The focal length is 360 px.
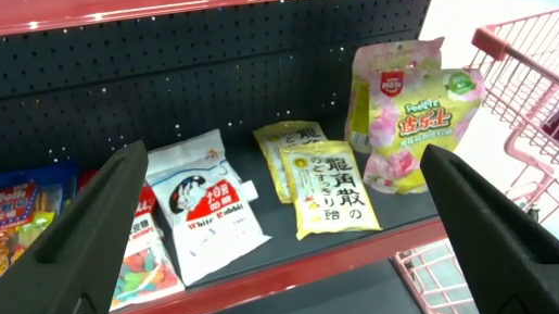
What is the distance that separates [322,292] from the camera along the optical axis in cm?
87.7

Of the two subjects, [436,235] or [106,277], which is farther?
[436,235]

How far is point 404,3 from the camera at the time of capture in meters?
0.657

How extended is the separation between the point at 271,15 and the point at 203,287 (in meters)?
0.427

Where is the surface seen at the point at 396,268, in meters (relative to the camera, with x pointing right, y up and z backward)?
(0.300, -0.290, -0.927)

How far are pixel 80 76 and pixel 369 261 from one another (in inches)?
20.74

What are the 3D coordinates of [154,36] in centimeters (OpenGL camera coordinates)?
(-18.8, 18.0, -53.0)

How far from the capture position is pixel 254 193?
22.45 inches

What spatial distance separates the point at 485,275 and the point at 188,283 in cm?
44.7

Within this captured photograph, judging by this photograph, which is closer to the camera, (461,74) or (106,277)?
(106,277)

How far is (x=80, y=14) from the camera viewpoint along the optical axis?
0.198 m

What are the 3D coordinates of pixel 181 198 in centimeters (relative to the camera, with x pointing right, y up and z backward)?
(-14.8, -6.2, -52.6)

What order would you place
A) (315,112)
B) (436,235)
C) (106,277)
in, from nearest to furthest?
(106,277)
(436,235)
(315,112)

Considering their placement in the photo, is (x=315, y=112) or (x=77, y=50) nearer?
(x=77, y=50)

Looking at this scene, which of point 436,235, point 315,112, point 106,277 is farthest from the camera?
point 315,112

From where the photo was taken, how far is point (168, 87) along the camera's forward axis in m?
0.586

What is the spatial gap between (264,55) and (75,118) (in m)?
0.327

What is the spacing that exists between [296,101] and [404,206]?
0.277 meters

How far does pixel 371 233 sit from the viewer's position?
1.819 ft

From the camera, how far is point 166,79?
0.577 m

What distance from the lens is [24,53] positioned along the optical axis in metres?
0.476

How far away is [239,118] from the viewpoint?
0.676 m
